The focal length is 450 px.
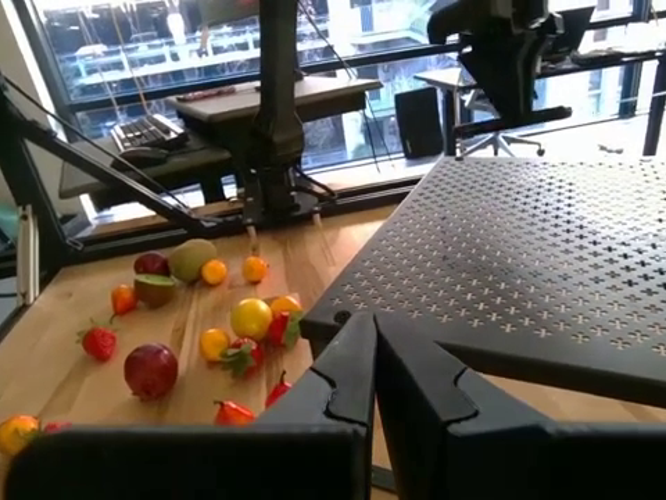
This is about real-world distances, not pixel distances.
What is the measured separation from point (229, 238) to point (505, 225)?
1.641 ft

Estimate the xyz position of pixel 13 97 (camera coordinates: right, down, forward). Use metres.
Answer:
(-0.447, -0.212, 0.630)

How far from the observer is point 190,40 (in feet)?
10.90

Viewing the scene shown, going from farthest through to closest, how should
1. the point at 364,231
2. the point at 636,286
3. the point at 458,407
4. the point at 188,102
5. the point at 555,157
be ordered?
the point at 188,102 > the point at 364,231 > the point at 555,157 > the point at 636,286 > the point at 458,407

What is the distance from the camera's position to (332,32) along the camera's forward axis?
3.43m

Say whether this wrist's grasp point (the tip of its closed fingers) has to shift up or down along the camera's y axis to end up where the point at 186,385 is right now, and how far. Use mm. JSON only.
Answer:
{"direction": "down", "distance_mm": 108}

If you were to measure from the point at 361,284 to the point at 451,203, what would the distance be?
13.7 centimetres

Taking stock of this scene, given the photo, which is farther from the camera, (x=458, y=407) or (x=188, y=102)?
(x=188, y=102)

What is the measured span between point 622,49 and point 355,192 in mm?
2593

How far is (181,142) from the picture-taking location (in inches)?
41.99

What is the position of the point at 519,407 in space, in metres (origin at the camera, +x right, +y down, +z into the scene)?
(0.026, 0.022, 0.062)

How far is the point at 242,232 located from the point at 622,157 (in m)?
0.53

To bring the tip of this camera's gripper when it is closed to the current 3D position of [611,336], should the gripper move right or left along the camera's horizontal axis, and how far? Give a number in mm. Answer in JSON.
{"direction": "right", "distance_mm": 116}

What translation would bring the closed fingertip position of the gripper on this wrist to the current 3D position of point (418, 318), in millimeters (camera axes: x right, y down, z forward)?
(33, 17, 126)

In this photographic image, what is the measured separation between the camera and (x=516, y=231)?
0.31 metres

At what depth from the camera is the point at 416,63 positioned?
354.1 centimetres

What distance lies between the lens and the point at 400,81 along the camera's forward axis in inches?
140.84

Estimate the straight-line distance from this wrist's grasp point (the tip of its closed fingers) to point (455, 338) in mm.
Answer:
121

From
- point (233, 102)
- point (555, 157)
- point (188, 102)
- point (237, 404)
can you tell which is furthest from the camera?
point (188, 102)

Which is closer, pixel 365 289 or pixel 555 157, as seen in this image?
pixel 365 289

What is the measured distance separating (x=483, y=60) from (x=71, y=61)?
3744mm

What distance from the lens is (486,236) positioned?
12.15 inches

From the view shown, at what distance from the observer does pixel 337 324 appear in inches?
9.49

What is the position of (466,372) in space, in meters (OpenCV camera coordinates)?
(0.022, 0.020, 0.072)

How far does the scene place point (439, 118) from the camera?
11.529 ft

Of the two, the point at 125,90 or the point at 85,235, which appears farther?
the point at 125,90

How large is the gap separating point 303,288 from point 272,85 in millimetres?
290
